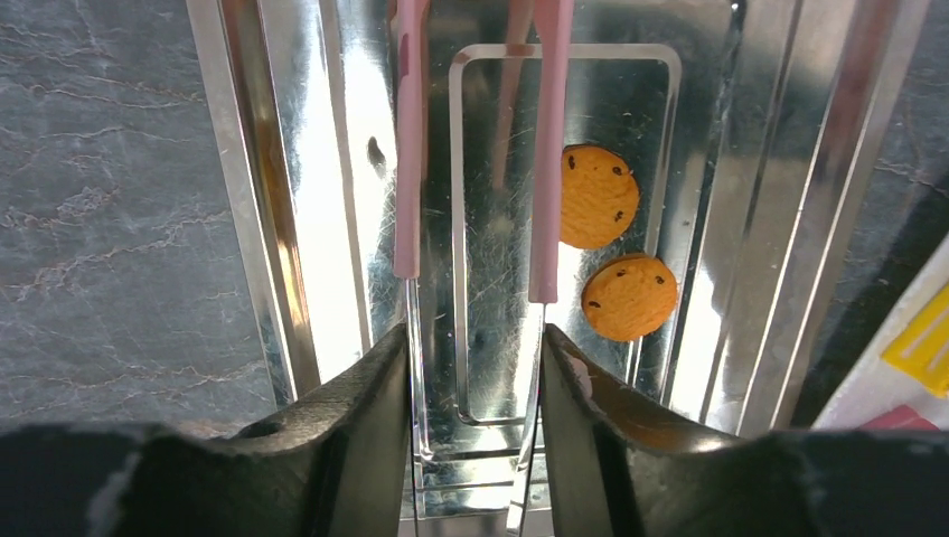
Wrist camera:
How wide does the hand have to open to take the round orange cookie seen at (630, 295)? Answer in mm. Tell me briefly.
Just about 44 millimeters.
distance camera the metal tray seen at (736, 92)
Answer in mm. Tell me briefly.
I'd say 192 millimeters.
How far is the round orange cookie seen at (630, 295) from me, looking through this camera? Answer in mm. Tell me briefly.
219 millimeters.
